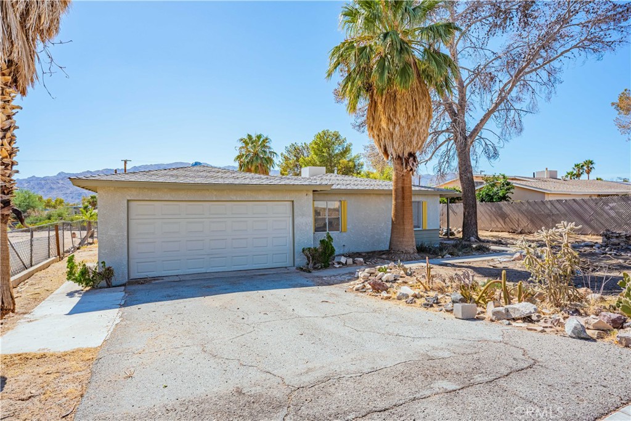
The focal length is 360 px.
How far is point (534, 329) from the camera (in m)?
5.320
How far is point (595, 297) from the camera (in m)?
6.396
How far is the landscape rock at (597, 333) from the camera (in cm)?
503.1
